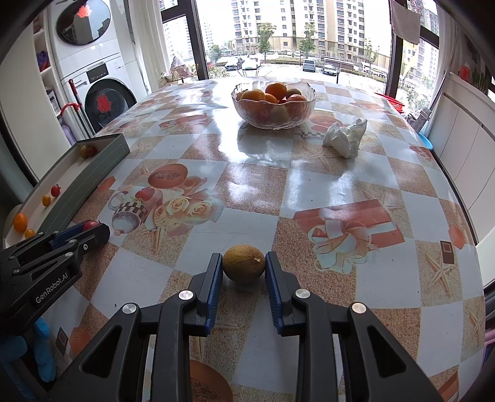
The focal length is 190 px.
**Question:** Does a push to the left in the image carry the white tissue away from or toward the tan oval fruit @ (243, 260)? Format: JSON
**Answer:** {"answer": "toward"}

**Question:** Should a rope on the white tissue be pulled leftwards to centre it in the frame? Format: JSON
**Answer:** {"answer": "yes"}

**Question:** First claim: the tan oval fruit @ (243, 260) is closer to the camera than the white tissue. Second claim: the white tissue is closer to the camera than the tan oval fruit @ (243, 260). Which should be accepted, the first claim or the second claim? Format: JSON
**Answer:** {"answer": "the first claim"}

